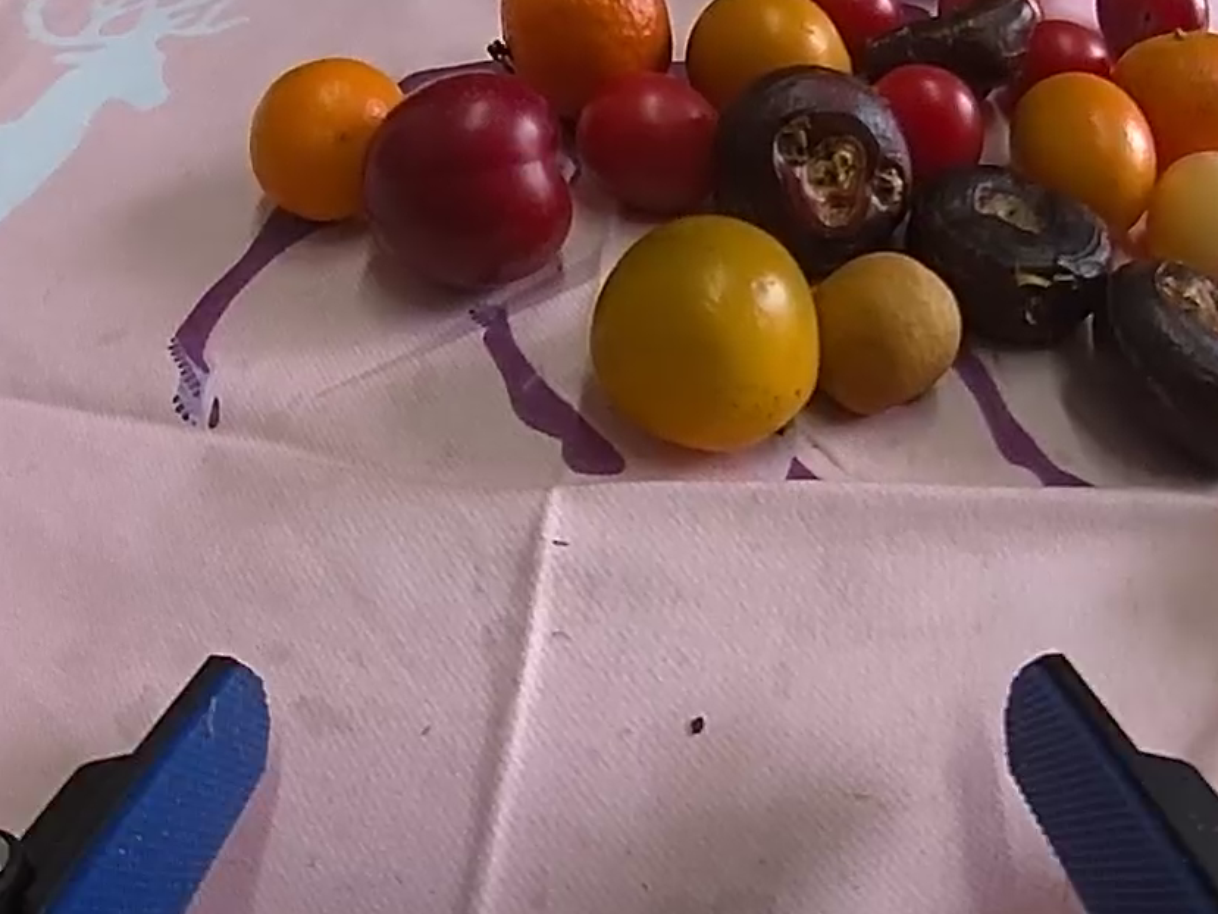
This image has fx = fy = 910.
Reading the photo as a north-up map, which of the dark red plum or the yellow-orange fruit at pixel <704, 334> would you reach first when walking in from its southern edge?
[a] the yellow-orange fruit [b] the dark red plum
[a]
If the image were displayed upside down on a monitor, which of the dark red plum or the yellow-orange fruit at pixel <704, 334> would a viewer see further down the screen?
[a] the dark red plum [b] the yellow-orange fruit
[a]
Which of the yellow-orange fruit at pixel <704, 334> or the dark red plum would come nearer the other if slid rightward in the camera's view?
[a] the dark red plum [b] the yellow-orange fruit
[a]
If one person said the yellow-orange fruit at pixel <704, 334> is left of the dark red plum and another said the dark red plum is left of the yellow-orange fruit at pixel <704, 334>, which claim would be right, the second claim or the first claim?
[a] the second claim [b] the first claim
[a]
